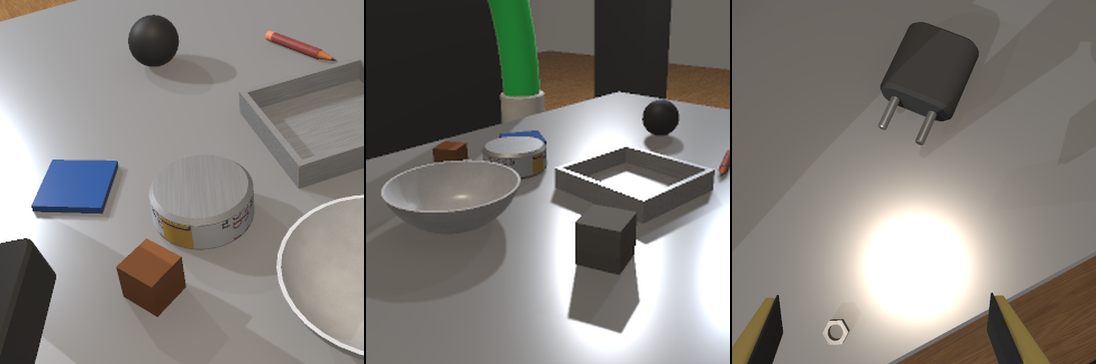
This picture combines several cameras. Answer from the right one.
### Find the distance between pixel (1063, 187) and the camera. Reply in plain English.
It's roughly 18.1 centimetres from the lens.

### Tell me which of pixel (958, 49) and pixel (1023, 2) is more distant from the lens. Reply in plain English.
Pixel (1023, 2) lies farther out.

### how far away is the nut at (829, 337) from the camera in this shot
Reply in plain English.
Depth: 15.9 centimetres.

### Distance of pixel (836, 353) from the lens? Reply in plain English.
It's 16.1 centimetres away.

